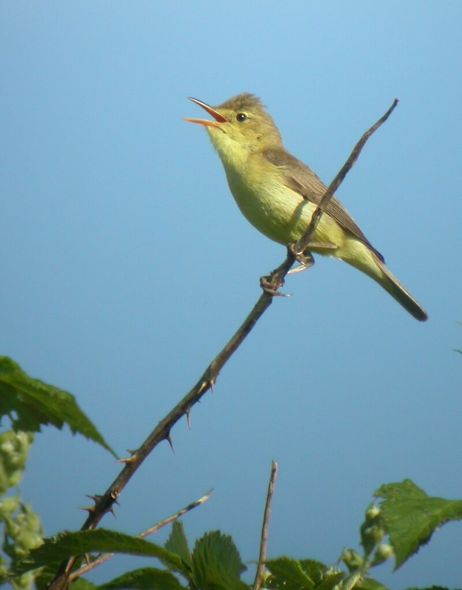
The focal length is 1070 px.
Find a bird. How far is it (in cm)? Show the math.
Location: (287, 191)
Opposite edges: (194, 98), (420, 321)
Apparent span = √((420 − 194)² + (321 − 98)²) = 317 px
Physical span ≈ 12.3 cm
Depth = focal length × physical span / apparent span = 1070 × 12.3 / 317 = 41.5 cm
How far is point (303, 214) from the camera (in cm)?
38.4
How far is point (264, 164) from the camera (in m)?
0.402
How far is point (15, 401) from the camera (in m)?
0.197
